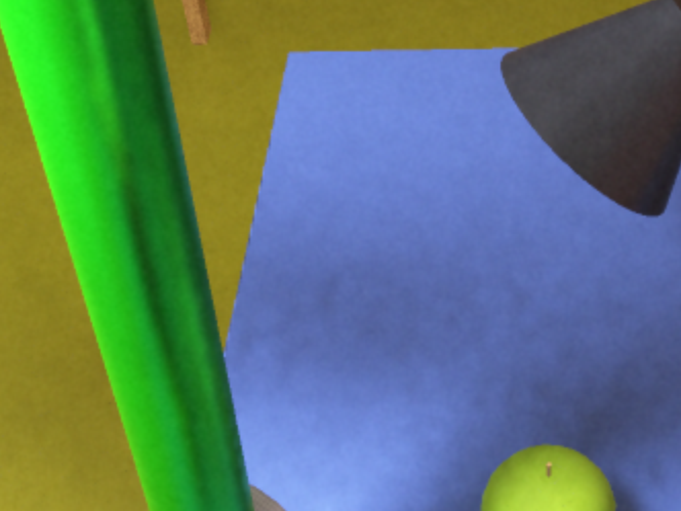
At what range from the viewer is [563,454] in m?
0.735

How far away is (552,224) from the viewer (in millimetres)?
983

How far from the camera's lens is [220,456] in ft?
1.814

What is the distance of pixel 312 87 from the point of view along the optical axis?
114.7 centimetres

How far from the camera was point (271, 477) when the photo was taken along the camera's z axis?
83.7 cm

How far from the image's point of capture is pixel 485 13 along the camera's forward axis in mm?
2616

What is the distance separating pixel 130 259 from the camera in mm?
455

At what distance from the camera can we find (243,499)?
58.8 cm
